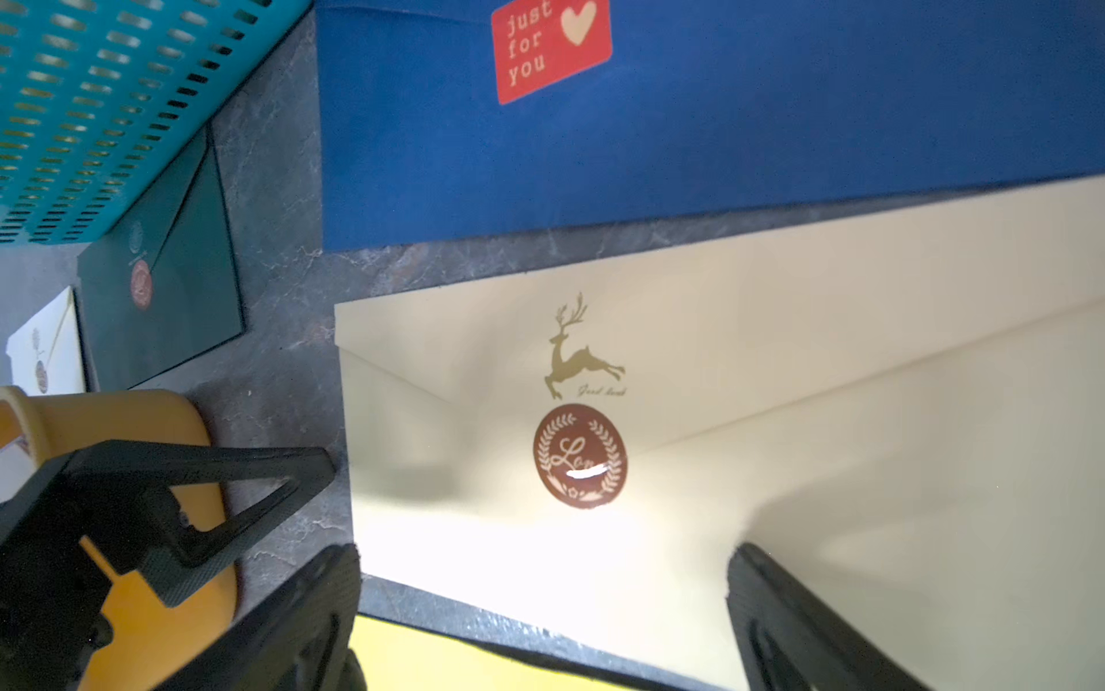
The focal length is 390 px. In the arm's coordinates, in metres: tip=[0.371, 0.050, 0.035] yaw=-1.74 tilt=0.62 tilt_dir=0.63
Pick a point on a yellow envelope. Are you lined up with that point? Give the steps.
Yellow envelope: pixel (711, 344)
Where the gripper would land if it went straight down: (584, 516)
Offset right in the picture ≈ 0.035 m
Offset up in the picture ≈ 0.051 m
Picture right, in the arm's axes = (cos(yaw), sin(yaw)) = (cos(-1.74), sin(-1.74)) = (-0.168, -0.986)
Picture up, in the arm's axes = (-sin(yaw), cos(yaw)) = (0.986, -0.168)
Move = offset right × picture right + offset up × picture up = 0.035 × (-0.168, -0.986) + 0.051 × (0.986, -0.168) = (0.044, -0.043) m
New position = tip + move = (0.371, 0.050) + (0.044, -0.043) = (0.415, 0.007) m
Length of the move = √(0.044² + (-0.043)²) = 0.062 m
Lined up (within 0.02 m)? 0.062 ≥ 0.02, so no
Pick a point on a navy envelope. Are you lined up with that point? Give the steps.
Navy envelope: pixel (757, 102)
Where the gripper would land if it went straight down: (584, 516)
Offset right in the picture ≈ 0.043 m
Offset up in the picture ≈ 0.104 m
Picture right, in the arm's axes = (cos(yaw), sin(yaw)) = (cos(-1.74), sin(-1.74)) = (-0.168, -0.986)
Picture up, in the arm's axes = (-sin(yaw), cos(yaw)) = (0.986, -0.168)
Move = offset right × picture right + offset up × picture up = 0.043 × (-0.168, -0.986) + 0.104 × (0.986, -0.168) = (0.095, -0.060) m
New position = tip + move = (0.371, 0.050) + (0.095, -0.060) = (0.466, -0.010) m
Length of the move = √(0.095² + (-0.060)²) = 0.112 m
Lined up (within 0.02 m)? 0.112 ≥ 0.02, so no
